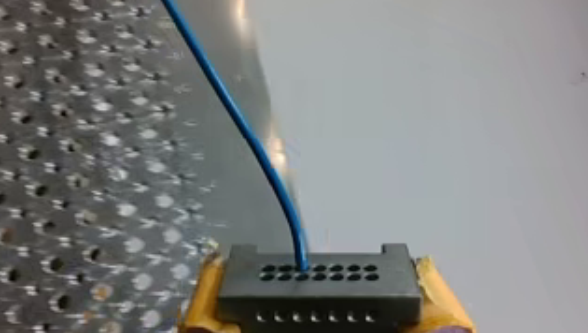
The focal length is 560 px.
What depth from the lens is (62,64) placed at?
314mm

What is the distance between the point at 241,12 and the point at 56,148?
0.133m

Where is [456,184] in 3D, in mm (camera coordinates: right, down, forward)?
(106, 12, 365)

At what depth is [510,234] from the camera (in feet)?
1.203

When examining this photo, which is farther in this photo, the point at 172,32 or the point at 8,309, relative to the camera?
the point at 172,32

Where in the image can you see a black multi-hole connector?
(318,287)

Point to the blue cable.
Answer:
(230,100)

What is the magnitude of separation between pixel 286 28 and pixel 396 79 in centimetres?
7.9

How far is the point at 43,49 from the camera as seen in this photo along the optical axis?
31.4 cm

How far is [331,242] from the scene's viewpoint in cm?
33.3

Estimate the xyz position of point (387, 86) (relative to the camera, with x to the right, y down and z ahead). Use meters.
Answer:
(0.061, -0.052, 0.370)

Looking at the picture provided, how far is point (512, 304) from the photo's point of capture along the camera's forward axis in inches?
13.95

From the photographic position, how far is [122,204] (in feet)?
0.996

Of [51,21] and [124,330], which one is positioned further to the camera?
[51,21]

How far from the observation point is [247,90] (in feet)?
1.097

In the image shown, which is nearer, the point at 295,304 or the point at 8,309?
the point at 295,304

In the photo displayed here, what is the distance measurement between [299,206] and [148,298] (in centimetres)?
9.9

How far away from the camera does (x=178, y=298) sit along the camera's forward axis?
0.296 meters

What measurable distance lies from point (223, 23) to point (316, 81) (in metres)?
0.066
